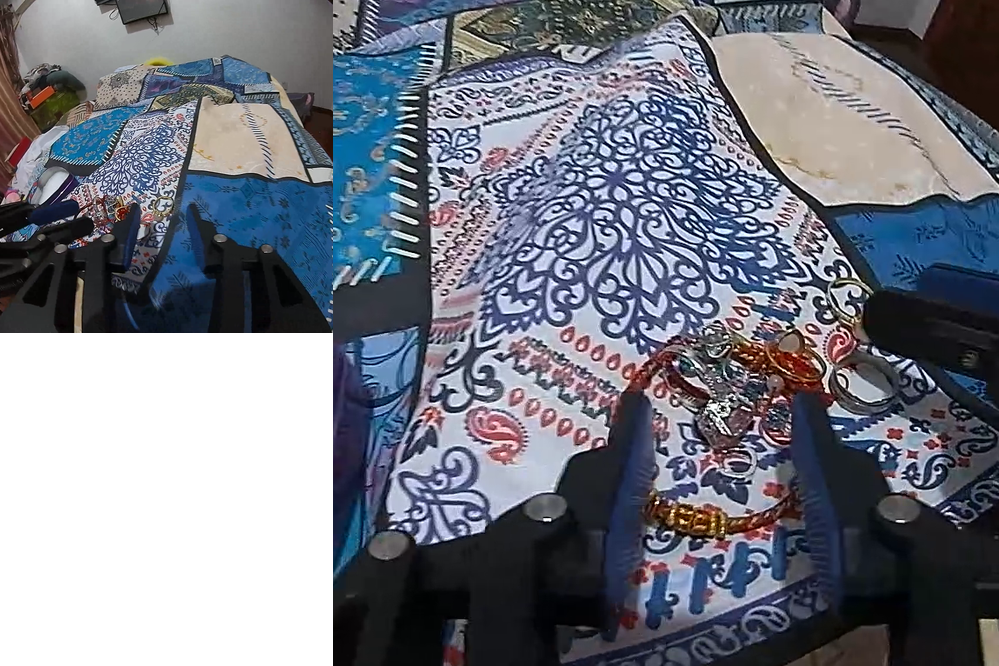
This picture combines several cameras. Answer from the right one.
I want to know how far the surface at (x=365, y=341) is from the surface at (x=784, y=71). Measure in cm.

29.7 cm

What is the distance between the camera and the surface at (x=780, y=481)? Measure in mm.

134 mm

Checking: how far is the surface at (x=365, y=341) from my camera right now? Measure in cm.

18.5 cm

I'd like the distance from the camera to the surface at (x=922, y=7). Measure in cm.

174.6 cm

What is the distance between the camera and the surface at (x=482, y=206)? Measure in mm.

221 mm

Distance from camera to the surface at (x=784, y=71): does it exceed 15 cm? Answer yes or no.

yes

